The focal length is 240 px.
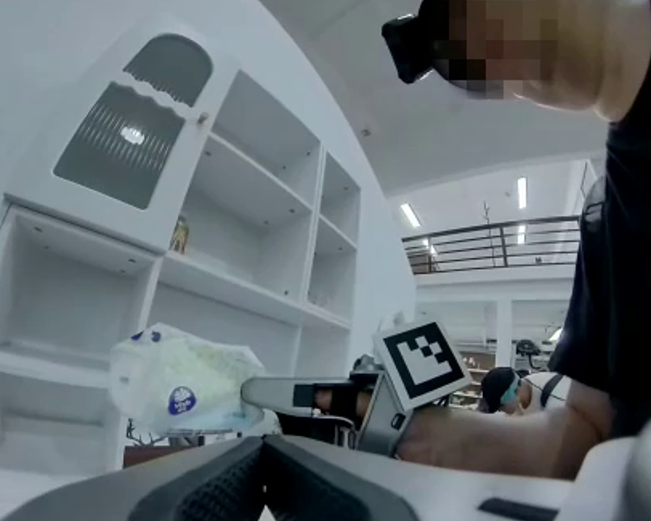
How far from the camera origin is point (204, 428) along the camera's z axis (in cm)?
15.2

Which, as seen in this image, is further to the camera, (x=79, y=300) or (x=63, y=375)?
(x=79, y=300)

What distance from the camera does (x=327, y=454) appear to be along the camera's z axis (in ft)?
0.259

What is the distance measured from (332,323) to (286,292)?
217 mm

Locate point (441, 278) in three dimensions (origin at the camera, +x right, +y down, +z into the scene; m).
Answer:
(1.978, 0.246, 4.155)

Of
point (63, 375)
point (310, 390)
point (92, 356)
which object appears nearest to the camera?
point (310, 390)

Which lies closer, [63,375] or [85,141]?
[63,375]

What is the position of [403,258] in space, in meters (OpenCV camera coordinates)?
(0.725, -0.025, 2.337)

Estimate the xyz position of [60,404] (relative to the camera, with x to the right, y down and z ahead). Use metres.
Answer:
(-0.600, 0.314, 0.273)

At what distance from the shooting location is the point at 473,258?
169.31 inches

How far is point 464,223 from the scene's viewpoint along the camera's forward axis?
523.1cm

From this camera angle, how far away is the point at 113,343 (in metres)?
0.422

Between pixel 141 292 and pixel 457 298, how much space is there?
437.9 centimetres

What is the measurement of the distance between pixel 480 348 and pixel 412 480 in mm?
5793

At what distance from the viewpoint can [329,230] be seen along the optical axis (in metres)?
0.882

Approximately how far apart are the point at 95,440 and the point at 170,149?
0.725 m

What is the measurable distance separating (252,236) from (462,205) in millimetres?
5632

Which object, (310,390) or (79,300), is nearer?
(310,390)

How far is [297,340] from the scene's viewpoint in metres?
0.999

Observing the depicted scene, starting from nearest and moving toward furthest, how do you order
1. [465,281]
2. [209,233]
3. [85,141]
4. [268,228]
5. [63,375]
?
1. [63,375]
2. [85,141]
3. [209,233]
4. [268,228]
5. [465,281]

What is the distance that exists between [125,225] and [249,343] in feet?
1.958

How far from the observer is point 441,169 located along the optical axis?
5.297 metres

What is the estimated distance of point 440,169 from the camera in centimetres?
529.9
